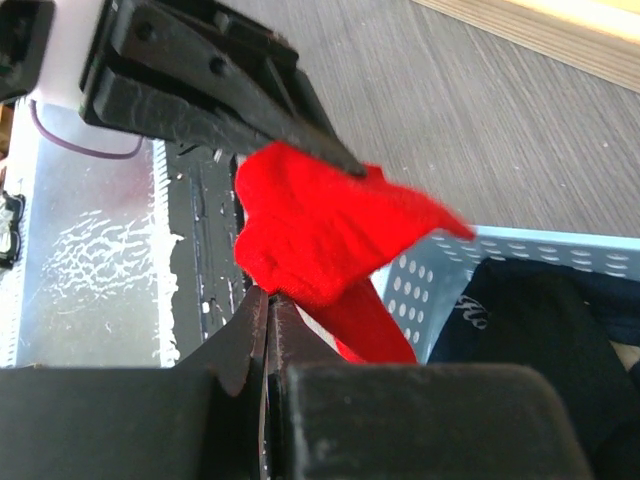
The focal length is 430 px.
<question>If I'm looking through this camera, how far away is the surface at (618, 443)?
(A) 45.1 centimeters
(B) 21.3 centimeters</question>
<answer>B</answer>
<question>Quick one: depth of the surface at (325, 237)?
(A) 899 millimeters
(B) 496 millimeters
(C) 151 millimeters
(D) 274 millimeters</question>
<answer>C</answer>
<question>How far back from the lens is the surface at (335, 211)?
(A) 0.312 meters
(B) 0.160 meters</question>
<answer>B</answer>
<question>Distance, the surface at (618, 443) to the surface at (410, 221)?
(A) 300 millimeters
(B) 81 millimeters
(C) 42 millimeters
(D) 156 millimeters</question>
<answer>D</answer>
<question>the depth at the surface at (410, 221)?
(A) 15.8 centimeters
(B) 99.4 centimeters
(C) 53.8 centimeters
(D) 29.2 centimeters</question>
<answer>A</answer>
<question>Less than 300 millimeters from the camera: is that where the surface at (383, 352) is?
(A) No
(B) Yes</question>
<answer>B</answer>
